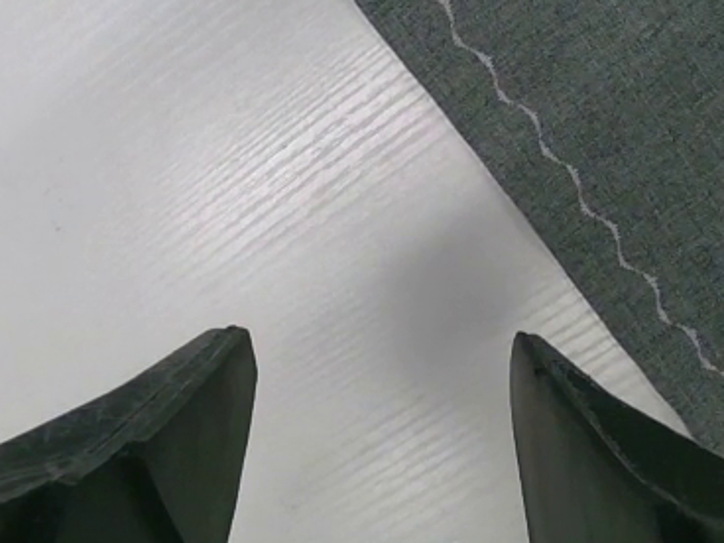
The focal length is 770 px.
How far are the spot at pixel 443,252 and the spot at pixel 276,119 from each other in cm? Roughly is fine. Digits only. 7
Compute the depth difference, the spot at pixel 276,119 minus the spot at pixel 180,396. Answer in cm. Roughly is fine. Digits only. 15
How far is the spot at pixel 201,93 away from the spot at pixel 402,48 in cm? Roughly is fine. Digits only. 7
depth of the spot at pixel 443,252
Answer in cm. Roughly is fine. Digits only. 26
